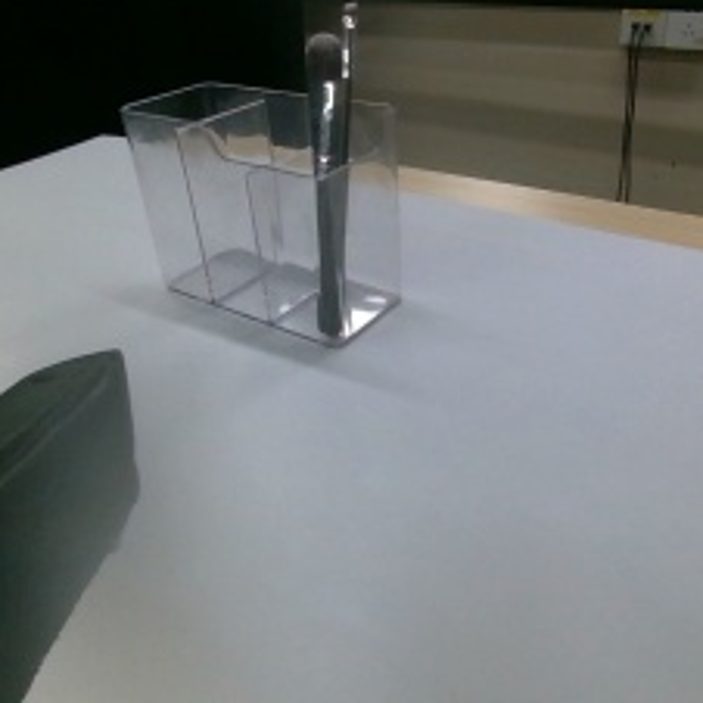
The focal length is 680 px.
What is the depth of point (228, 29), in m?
1.32
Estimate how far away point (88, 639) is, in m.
0.20
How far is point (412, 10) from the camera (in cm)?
154.9
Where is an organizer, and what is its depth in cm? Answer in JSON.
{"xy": [216, 135], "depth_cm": 32.9}
